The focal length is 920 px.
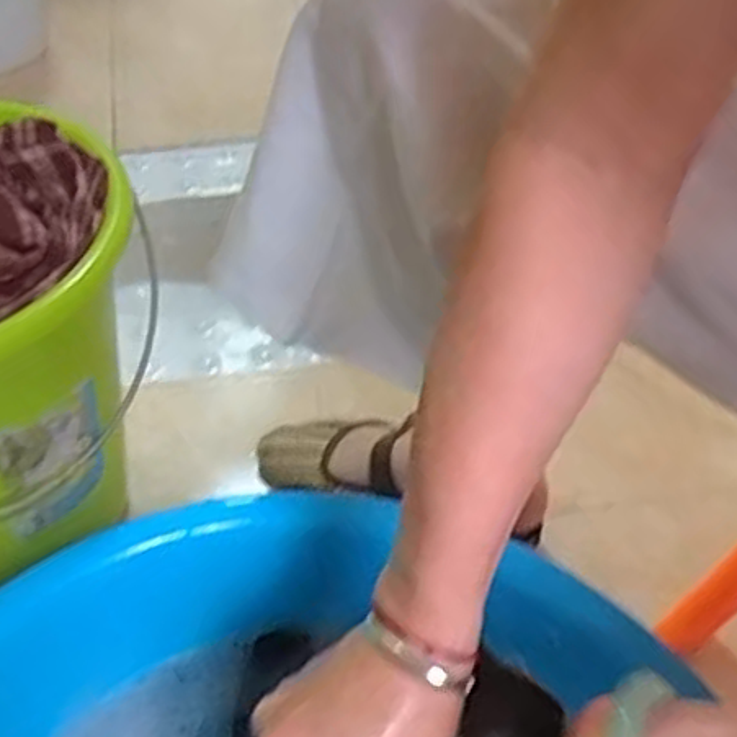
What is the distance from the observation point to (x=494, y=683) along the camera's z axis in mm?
393

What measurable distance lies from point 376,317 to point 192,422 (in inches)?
11.65

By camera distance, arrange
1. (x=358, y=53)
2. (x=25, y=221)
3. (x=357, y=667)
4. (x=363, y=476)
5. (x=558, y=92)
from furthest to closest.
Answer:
(x=363, y=476)
(x=25, y=221)
(x=358, y=53)
(x=357, y=667)
(x=558, y=92)

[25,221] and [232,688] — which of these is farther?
[232,688]

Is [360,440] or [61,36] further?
[61,36]

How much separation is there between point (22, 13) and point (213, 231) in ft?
1.456

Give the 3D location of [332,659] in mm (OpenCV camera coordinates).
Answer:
(-16, 129, 413)

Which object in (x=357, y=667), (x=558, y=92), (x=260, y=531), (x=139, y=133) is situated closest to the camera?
(x=558, y=92)

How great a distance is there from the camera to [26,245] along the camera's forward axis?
0.520 meters

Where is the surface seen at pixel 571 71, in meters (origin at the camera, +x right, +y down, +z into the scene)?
(0.069, -0.101, 0.315)

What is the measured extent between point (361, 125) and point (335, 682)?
267 mm

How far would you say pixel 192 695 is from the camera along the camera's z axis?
59.3 cm

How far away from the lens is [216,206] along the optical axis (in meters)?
1.151

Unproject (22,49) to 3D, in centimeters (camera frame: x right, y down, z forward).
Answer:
(-50.6, -46.6, 128.5)

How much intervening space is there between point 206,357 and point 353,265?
37.7 centimetres

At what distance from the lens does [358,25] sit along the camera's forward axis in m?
0.434

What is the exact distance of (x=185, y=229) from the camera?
1.126 metres

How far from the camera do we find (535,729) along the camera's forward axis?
371mm

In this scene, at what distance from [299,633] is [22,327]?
0.272 meters

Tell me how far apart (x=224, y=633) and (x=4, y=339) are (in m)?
0.247

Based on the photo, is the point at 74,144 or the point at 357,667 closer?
the point at 357,667

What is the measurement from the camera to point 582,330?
354mm

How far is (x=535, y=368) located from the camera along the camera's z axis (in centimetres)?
35.3
